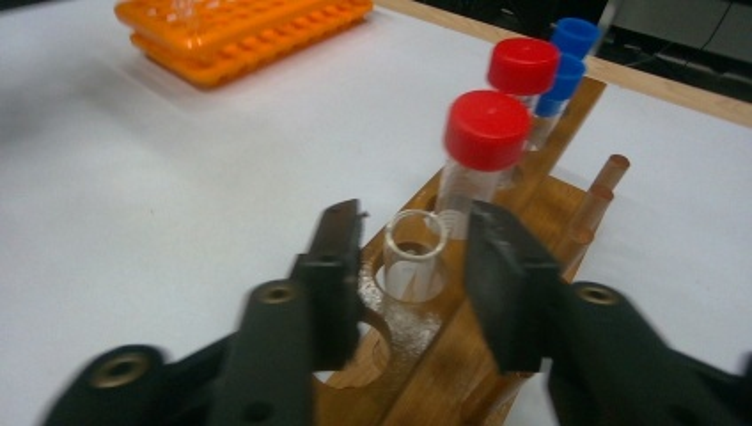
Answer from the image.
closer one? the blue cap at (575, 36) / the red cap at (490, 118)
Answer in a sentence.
Checking the blue cap at (575, 36) against the red cap at (490, 118), the one with less depth is the red cap.

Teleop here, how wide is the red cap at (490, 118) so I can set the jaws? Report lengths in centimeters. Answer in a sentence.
A gripper closing on the red cap at (490, 118) needs an opening of about 1.8 cm.

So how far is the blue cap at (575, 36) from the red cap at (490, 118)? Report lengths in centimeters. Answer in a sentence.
Measured in 3D, the distance from the blue cap at (575, 36) to the red cap at (490, 118) is 8.4 cm.

